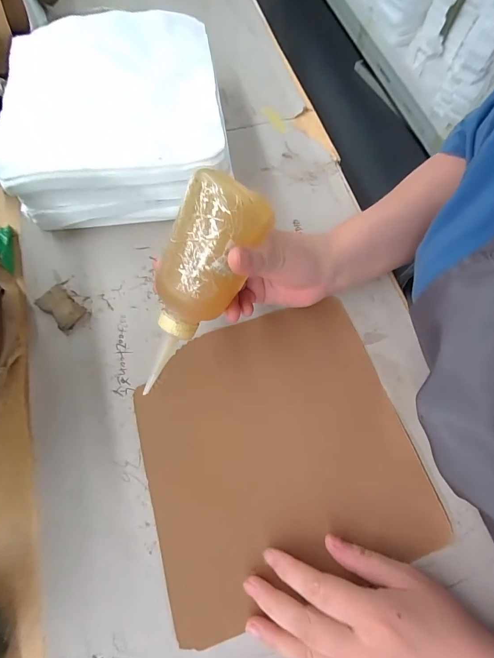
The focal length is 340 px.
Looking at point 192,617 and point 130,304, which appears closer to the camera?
point 192,617

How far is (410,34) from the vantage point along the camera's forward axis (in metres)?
1.520

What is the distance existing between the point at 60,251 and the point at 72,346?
0.389 feet

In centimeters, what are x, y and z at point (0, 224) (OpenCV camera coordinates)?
(-26.9, -11.1, 40.1)

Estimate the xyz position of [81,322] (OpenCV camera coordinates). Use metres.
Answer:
(-0.162, -0.004, 0.347)

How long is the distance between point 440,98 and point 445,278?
1.456 meters

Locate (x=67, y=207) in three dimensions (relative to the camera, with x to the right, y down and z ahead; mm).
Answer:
(-178, -118, 364)

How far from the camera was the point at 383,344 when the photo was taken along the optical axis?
1.071 ft

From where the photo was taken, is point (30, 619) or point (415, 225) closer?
point (30, 619)

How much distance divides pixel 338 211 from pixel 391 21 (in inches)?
66.31

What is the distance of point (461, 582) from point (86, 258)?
1.486 feet

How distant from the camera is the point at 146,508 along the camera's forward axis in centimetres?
26.9

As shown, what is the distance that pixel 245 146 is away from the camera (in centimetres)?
44.7

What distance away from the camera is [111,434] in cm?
29.7

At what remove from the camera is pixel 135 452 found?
11.49 inches

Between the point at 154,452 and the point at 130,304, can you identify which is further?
the point at 130,304

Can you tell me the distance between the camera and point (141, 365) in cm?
32.5

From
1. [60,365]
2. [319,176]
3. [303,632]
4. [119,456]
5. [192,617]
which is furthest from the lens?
[319,176]

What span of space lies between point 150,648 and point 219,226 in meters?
0.297

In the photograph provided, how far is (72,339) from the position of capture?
338mm

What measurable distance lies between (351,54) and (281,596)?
7.628ft

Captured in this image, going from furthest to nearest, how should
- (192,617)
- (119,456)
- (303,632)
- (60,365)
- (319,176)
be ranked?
1. (319,176)
2. (60,365)
3. (119,456)
4. (192,617)
5. (303,632)

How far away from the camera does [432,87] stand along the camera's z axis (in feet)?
4.864
